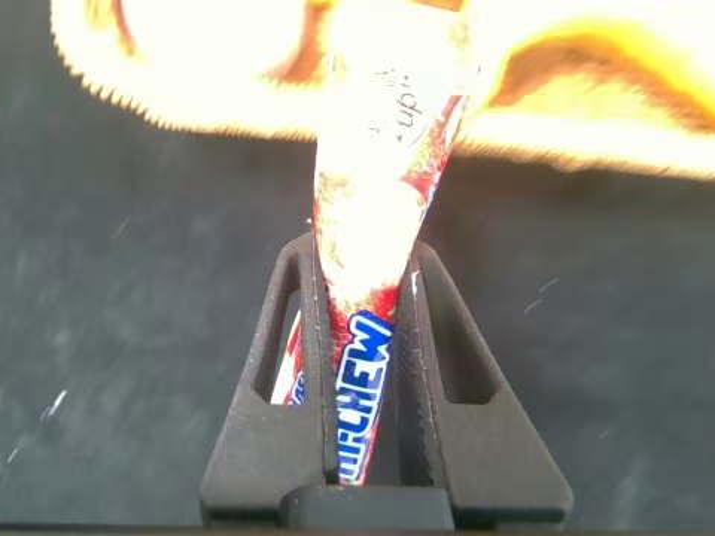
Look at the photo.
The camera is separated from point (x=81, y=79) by 20.8 centimeters.
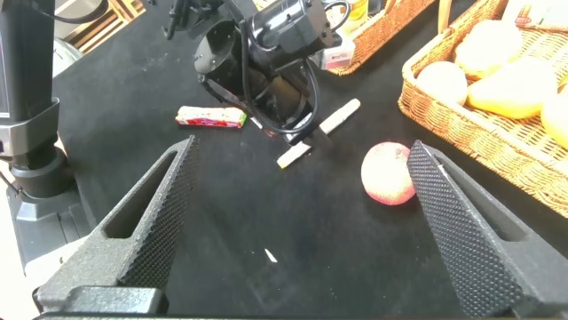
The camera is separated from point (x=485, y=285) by 8.2 centimeters.
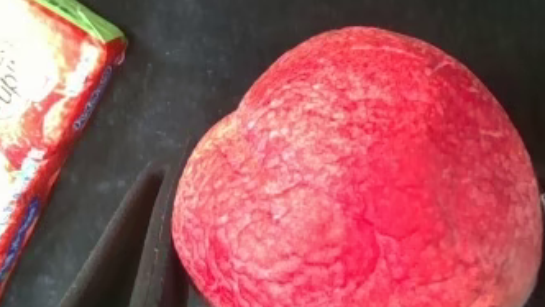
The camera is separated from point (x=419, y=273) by 7.6 centimeters.
